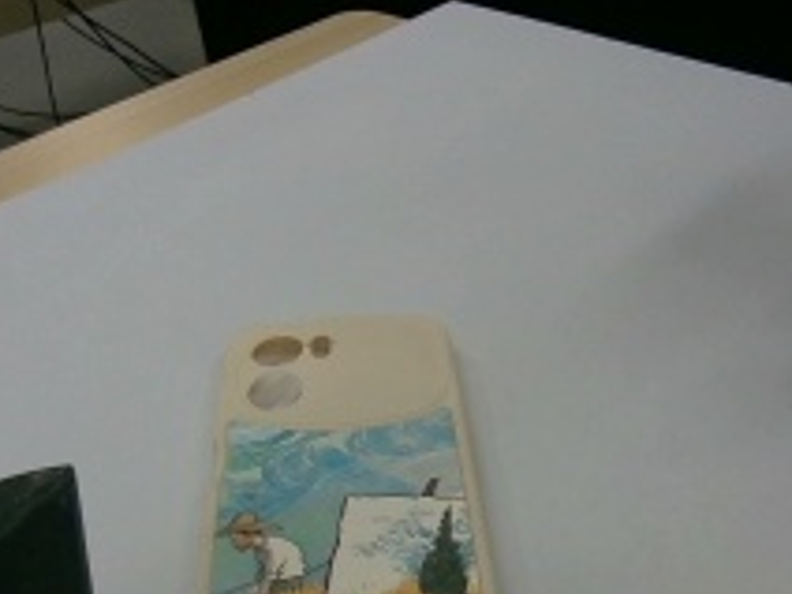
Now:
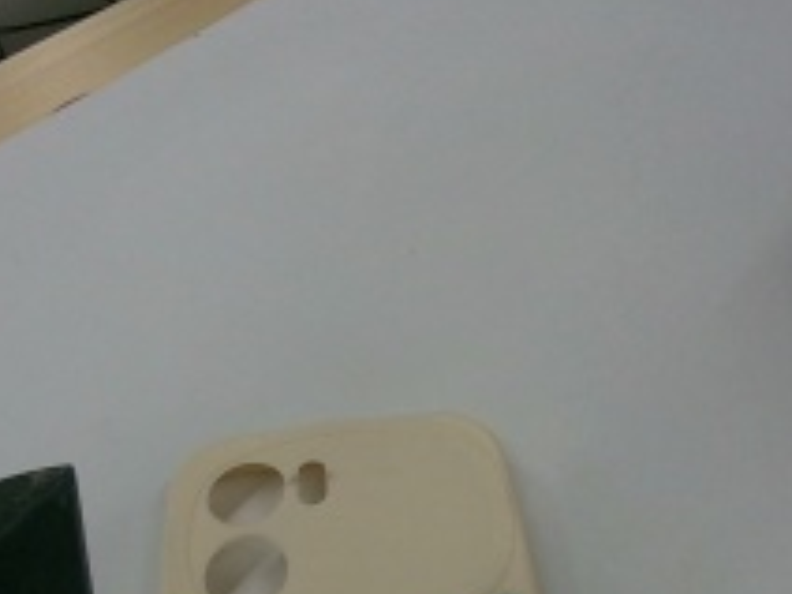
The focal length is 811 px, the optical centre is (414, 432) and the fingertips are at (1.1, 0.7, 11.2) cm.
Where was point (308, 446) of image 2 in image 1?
[319, 327]
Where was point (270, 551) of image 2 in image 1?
[292, 379]
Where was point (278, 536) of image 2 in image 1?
[297, 372]
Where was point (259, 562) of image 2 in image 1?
[284, 385]
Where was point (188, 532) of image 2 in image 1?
[238, 368]
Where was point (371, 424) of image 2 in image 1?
[362, 316]
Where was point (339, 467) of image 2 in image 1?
[340, 338]
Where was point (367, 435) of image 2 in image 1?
[359, 323]
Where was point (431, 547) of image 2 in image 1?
[396, 383]
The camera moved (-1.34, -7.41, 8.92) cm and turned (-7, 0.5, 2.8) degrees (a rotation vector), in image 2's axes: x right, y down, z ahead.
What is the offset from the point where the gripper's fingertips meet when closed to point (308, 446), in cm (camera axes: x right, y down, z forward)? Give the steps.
Same point in image 1: (319, 327)
Lens distortion: small
Without the rotation = (319, 327) rotated by (7, -0.5, -2.8) degrees = (302, 229)
Disparity in y = 229 − 446 = -217 px
Pixels from centre = 229 − 432 = -203 px
Depth = (focal length × move down − pixels from centre × move ahead) ÷ disparity = (811 × (-7.41) − (-203) × 8.92) ÷ (-217) = (-6009.51 − (-1810.76)) ÷ (-217) = -4198.75 ÷ (-217) = 19.3 cm
Right of the camera = (x − centre x) × depth ÷ focal length = (308 − 414) × 19.3 ÷ 811 = -2.5 cm
Down from the camera = (y − centre y) × depth ÷ focal length = (446 − 432) × 19.3 ÷ 811 = 0.3 cm
From the fingertips = (right, down, depth) − fingertips = (-2.5, 0.3, 19.3) − (1.1, 0.7, 11.2) = (-3.6, -0.4, 8.1) cm
If I closed now, would that point be between the fingertips? no
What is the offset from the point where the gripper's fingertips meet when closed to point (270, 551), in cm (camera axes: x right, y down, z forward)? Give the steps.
Same point in image 1: (292, 379)
Lens distortion: small
Without the rotation = (292, 379) rotated by (7, -0.5, -2.8) degrees = (278, 284)
Disparity in y = 284 − 551 = -267 px
Pixels from centre = 284 − 432 = -148 px
Depth = (focal length × move down − pixels from centre × move ahead) ÷ disparity = (811 × (-7.41) − (-148) × 8.92) ÷ (-267) = (-6009.51 − (-1320.16)) ÷ (-267) = -4689.35 ÷ (-267) = 17.6 cm
Right of the camera = (x − centre x) × depth ÷ focal length = (270 − 414) × 17.6 ÷ 811 = -3.1 cm
Down from the camera = (y − centre y) × depth ÷ focal length = (551 − 432) × 17.6 ÷ 811 = 2.6 cm
From the fingertips = (right, down, depth) − fingertips = (-3.1, 2.6, 17.6) − (1.1, 0.7, 11.2) = (-4.2, 1.9, 6.4) cm
If I closed now, would that point be between the fingertips? no
